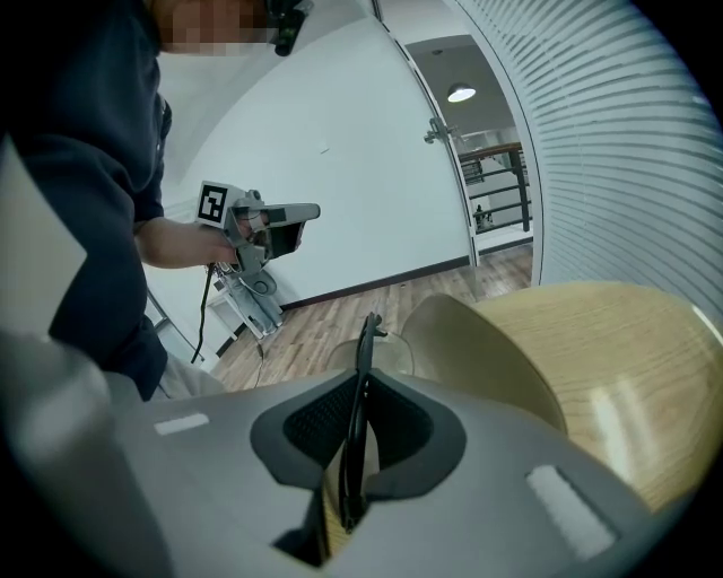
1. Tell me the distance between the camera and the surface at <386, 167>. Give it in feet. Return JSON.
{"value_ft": 3.9}
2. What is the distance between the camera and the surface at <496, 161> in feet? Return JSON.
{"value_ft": 3.8}
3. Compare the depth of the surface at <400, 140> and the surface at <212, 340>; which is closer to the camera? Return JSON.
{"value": "surface at <400, 140>"}
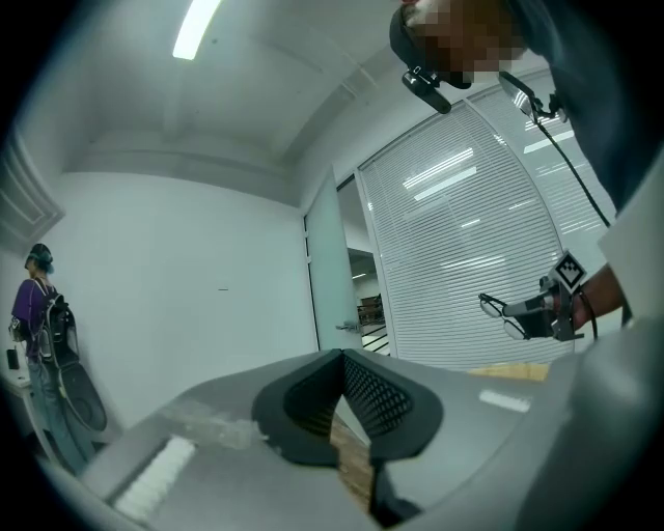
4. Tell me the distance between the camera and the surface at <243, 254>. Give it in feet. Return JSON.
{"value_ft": 4.6}
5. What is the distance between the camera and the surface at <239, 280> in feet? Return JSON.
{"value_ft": 4.3}
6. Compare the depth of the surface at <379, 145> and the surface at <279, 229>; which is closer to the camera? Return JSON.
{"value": "surface at <379, 145>"}
